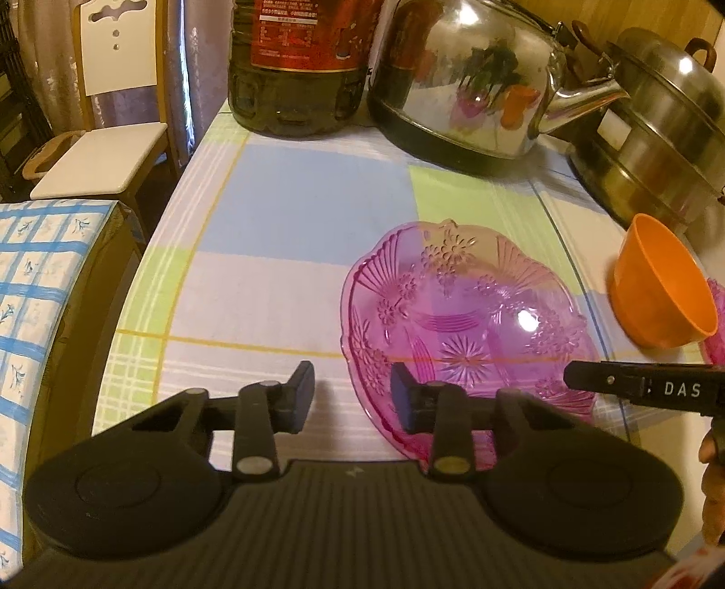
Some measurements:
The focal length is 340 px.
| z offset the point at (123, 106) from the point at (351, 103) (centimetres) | 75.8 |
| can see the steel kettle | yes |
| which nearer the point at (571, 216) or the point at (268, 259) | point at (268, 259) |
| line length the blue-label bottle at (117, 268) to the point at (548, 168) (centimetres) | not in the image |
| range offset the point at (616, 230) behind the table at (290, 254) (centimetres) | 12.2 |
